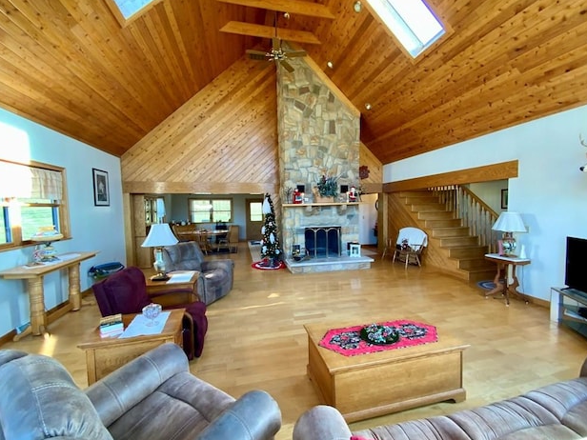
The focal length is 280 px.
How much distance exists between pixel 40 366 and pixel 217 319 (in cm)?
276

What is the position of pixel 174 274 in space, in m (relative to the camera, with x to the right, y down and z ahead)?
(-1.52, 0.70, 3.56)

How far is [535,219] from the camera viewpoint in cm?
405

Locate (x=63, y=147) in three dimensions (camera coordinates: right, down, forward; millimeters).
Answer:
(-3619, -1144, 4382)

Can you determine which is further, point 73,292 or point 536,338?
point 73,292

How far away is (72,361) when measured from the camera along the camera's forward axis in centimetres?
276

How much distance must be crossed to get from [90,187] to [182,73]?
9.01 ft

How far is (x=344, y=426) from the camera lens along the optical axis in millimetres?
1149

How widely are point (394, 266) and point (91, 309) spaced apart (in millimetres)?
5900

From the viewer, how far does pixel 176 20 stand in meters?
3.97

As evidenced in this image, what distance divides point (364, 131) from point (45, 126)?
6.33m

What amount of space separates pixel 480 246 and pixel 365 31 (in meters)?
4.91

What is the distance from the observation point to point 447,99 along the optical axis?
15.0 feet

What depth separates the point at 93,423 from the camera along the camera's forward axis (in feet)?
3.00

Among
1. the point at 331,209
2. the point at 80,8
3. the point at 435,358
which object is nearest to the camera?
the point at 435,358

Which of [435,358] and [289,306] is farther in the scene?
[289,306]

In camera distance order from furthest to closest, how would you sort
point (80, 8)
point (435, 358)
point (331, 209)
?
1. point (331, 209)
2. point (80, 8)
3. point (435, 358)

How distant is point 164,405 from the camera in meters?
1.46

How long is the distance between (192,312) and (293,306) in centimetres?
169

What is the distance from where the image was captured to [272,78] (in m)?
7.02

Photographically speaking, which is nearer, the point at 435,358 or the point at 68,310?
the point at 435,358

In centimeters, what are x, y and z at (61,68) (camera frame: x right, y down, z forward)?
(-273, -179, 328)

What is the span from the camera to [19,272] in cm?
311
